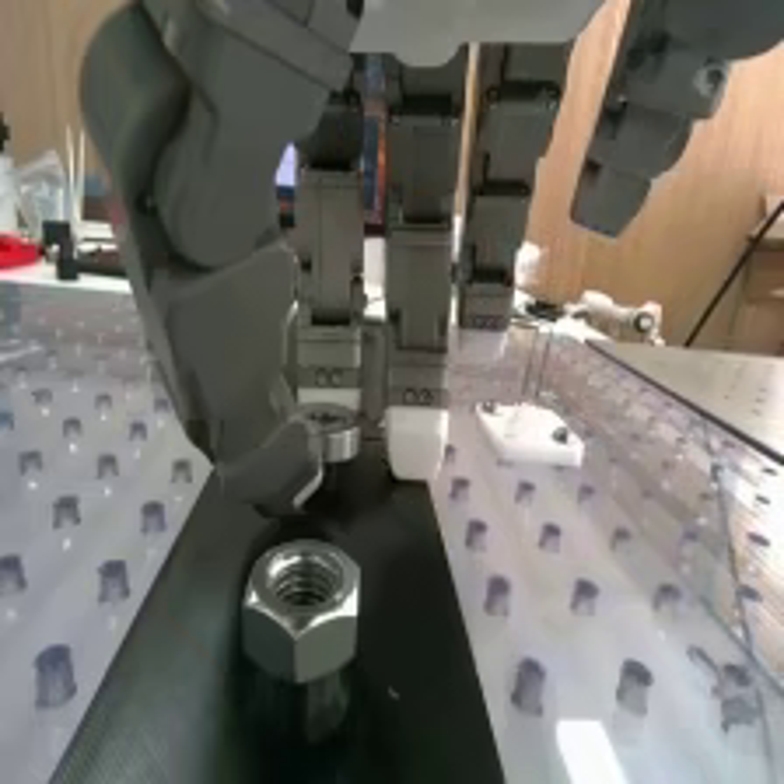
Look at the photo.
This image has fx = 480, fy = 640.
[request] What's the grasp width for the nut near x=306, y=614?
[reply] About 0.7 inches
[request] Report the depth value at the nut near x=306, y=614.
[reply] About 2.9 inches
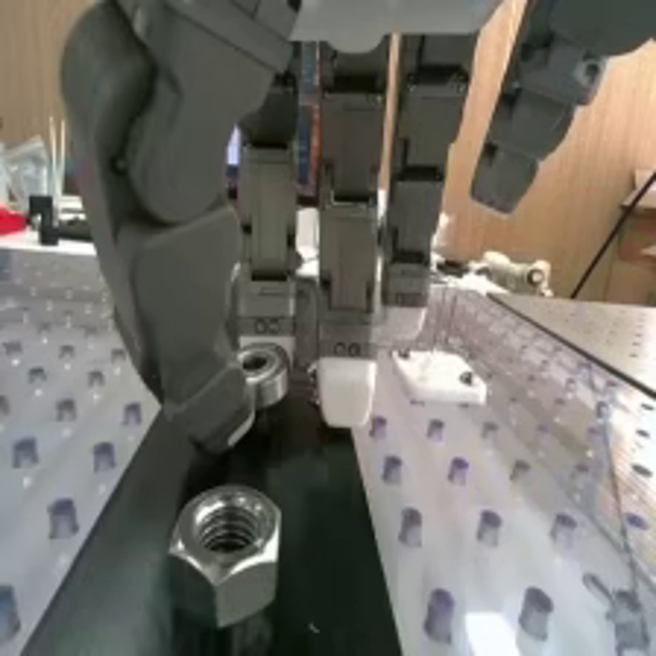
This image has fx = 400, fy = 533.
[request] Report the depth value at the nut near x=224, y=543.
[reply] About 3.1 inches
